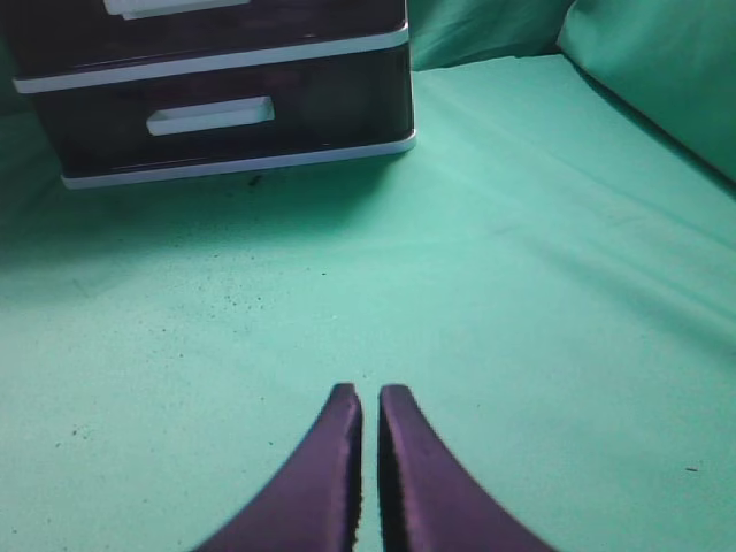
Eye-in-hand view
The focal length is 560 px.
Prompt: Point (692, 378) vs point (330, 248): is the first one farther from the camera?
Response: No

